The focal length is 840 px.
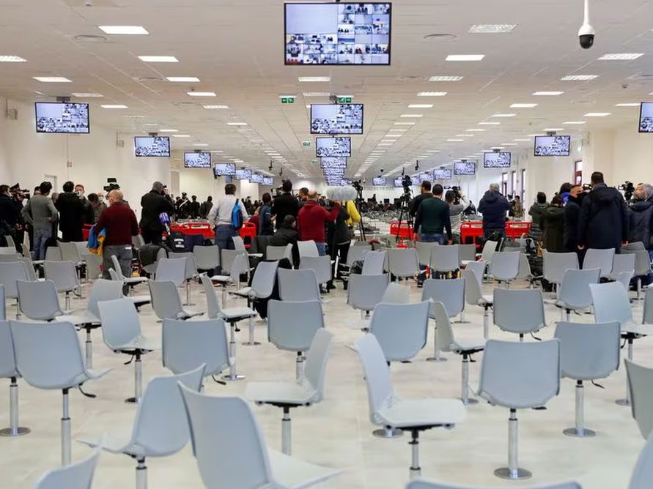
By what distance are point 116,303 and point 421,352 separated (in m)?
3.52

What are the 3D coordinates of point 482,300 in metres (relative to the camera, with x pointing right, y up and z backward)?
(1.49, -0.53, -7.95)

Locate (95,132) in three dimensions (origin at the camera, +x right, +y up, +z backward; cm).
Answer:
(-623, 304, -2260)

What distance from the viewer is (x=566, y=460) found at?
490 cm

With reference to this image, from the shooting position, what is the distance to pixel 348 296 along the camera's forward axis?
815 centimetres

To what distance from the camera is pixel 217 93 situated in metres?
15.9

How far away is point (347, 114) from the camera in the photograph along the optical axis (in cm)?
1490

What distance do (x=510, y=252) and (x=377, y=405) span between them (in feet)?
21.8

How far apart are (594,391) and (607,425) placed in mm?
1006

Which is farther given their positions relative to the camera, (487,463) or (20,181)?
(20,181)

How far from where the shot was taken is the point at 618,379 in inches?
273

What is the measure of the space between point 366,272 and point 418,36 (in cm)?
306

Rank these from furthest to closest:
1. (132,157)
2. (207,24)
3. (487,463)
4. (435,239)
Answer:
(132,157)
(435,239)
(207,24)
(487,463)

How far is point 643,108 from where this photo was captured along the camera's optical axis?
14729 mm

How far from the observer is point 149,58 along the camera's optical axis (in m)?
12.1

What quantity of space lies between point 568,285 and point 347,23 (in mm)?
3346

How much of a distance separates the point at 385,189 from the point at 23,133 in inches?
1739

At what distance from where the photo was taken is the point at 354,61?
287 inches

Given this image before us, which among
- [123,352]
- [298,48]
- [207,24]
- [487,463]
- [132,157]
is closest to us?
[487,463]

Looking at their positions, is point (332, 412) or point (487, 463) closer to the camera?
point (487, 463)

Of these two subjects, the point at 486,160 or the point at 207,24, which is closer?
the point at 207,24

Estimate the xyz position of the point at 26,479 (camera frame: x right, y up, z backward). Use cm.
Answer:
(-166, -130, -462)

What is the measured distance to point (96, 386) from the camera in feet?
22.5
